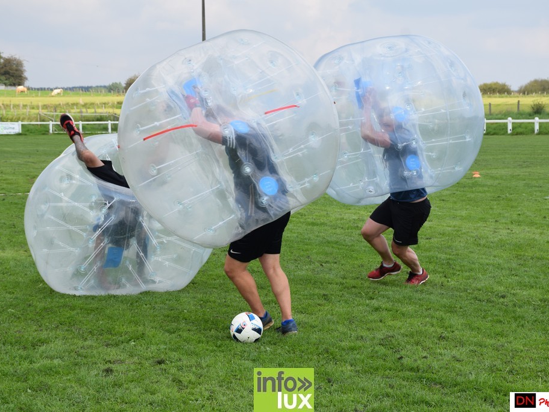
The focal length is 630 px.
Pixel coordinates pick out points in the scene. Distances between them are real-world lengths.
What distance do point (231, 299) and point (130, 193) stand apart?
4.57ft

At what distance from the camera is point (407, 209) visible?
6.24 meters

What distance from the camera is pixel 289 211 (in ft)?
15.2

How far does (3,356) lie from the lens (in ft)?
15.0

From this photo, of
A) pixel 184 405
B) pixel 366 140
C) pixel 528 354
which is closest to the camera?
pixel 184 405

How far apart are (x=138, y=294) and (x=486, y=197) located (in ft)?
26.0

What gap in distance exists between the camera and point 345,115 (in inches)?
218

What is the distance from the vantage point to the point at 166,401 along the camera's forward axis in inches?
153

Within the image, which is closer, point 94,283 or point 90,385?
point 90,385

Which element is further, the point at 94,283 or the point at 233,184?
the point at 94,283

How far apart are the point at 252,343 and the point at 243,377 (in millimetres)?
651

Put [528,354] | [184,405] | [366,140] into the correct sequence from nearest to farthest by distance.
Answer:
[184,405]
[528,354]
[366,140]

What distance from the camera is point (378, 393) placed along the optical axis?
395cm

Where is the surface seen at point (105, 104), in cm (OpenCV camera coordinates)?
(-1825, -1091, 6822)

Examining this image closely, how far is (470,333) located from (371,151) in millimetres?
1788

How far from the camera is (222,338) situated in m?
5.03

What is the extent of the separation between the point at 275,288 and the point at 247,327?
0.40 meters

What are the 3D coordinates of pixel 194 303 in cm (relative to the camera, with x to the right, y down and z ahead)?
(-76, 92, 597)

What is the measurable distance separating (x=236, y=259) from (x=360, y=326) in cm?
120

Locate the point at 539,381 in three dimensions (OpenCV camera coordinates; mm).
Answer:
(1716, 1138, 4065)

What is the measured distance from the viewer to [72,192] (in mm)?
5970

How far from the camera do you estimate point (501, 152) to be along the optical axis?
2106cm

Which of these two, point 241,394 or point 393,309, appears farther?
point 393,309
